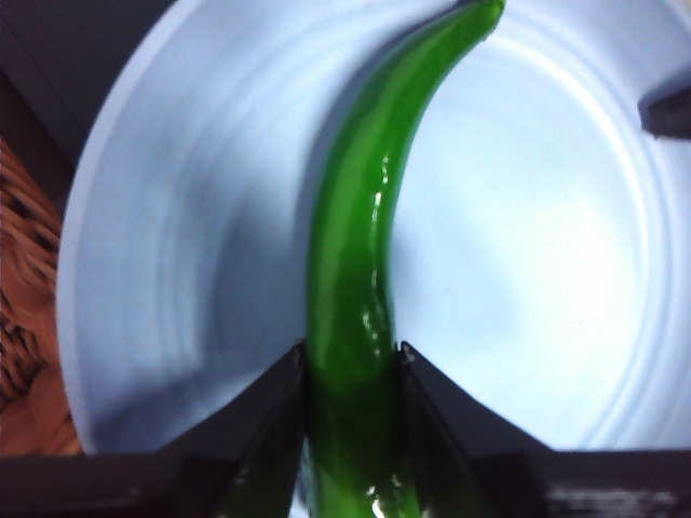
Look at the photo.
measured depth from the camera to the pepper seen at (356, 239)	11.8 centimetres
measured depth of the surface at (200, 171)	13.5 centimetres
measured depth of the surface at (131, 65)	11.2 centimetres
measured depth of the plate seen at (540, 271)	17.4 centimetres
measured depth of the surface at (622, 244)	17.9 centimetres
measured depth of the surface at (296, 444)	11.3 centimetres
